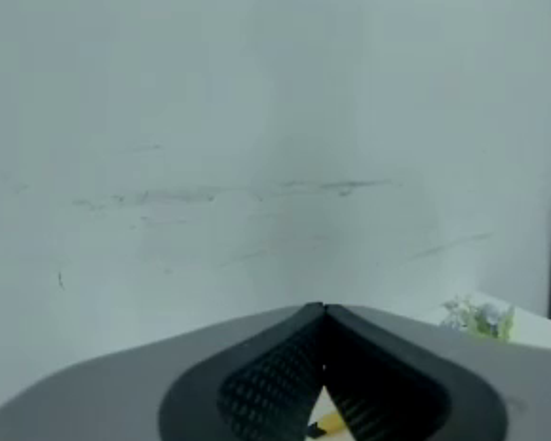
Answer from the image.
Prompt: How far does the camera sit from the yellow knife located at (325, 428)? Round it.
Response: Approx. 34 cm.

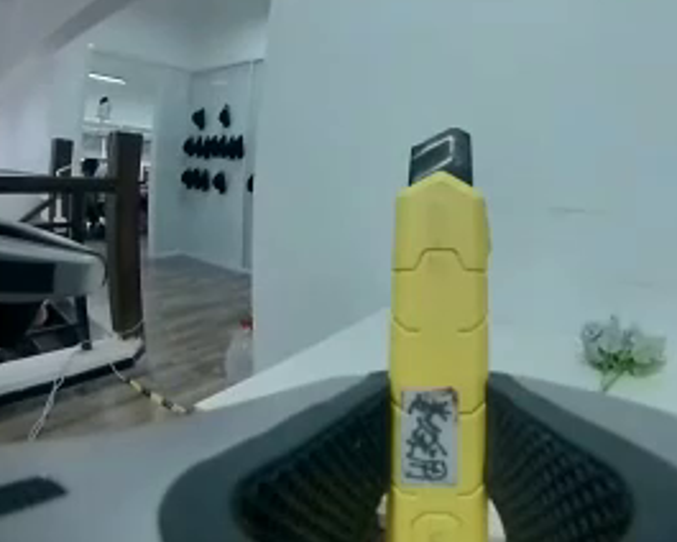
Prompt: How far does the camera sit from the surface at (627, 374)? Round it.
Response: Approx. 59 cm.

